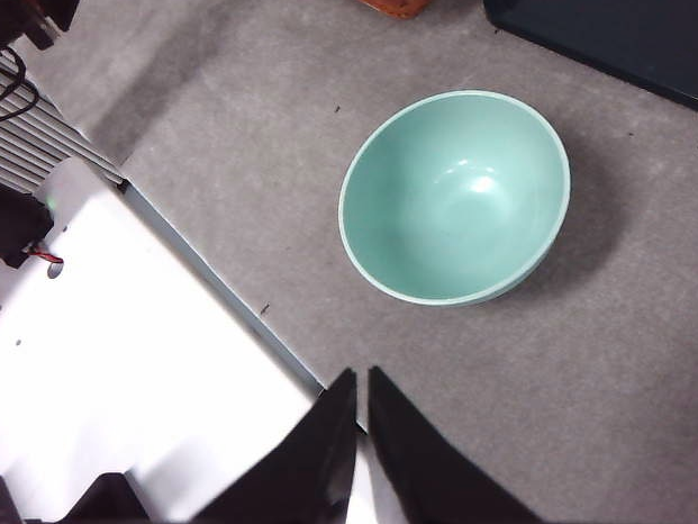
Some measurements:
[INFO] dist the table at (621,367) to the teal bowl at (454,197): 0.131m
[INFO] distance from camera to the teal bowl at (454,197): 0.311m
[INFO] farther item, the surface at (209,141) vs the surface at (553,45): the surface at (209,141)
[INFO] depth at the table at (621,367): 0.250m
[INFO] the surface at (278,486) distance from viewpoint: 0.074m
